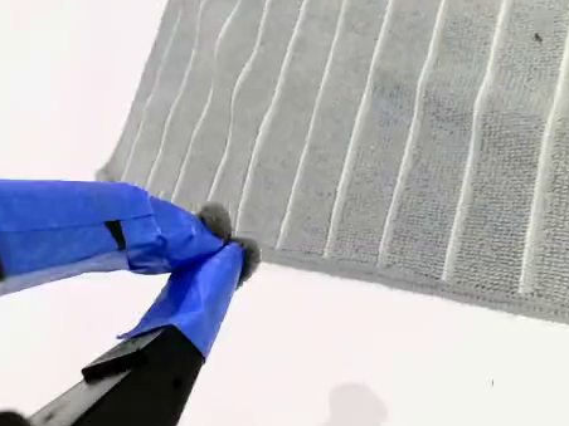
need distance pixel x=384, y=16 to pixel x=520, y=140
Report lengths in mm.
Answer: 85
Which object lies further away from the lens, pixel x=384, y=16 or pixel x=64, y=79?
Answer: pixel x=64, y=79
What's the distance from my viewpoint to pixel x=320, y=87, in mm?
Answer: 253
What's the range from the camera to pixel x=120, y=38, in mm?
Answer: 380
